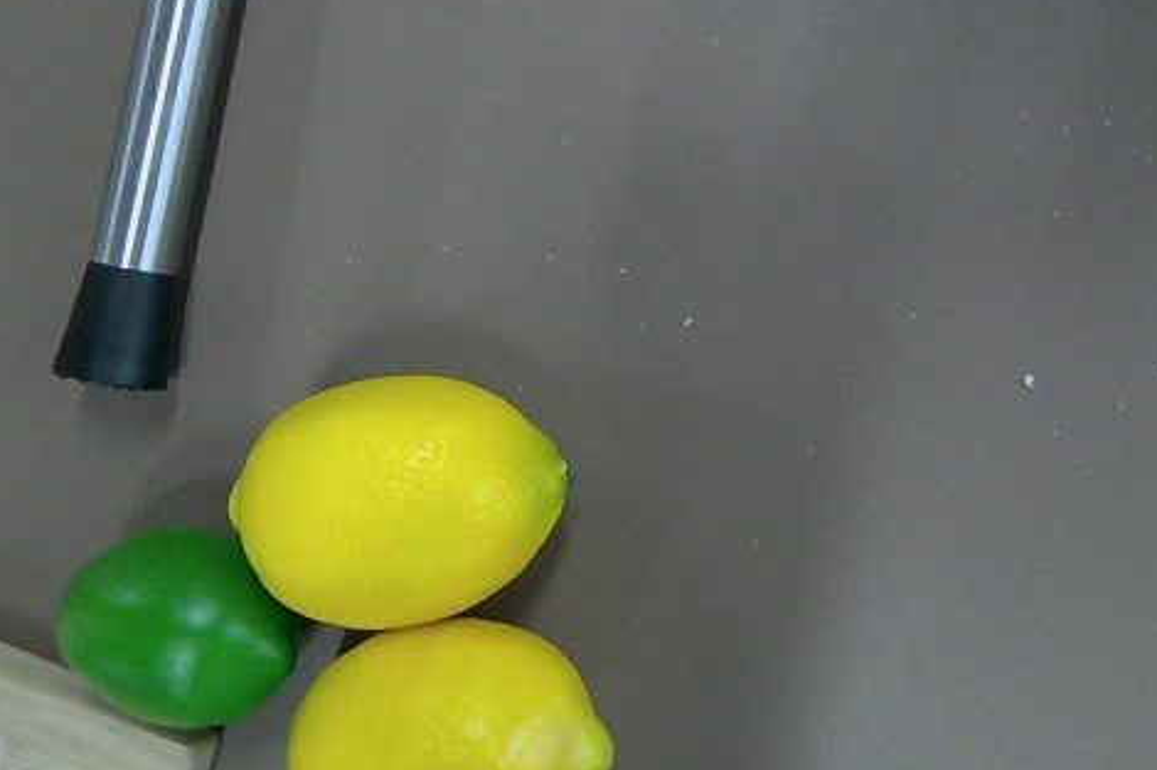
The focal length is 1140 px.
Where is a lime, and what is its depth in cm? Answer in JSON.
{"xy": [173, 628], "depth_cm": 30.4}
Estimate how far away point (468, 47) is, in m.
0.345
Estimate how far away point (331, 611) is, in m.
0.293
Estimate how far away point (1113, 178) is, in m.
0.316
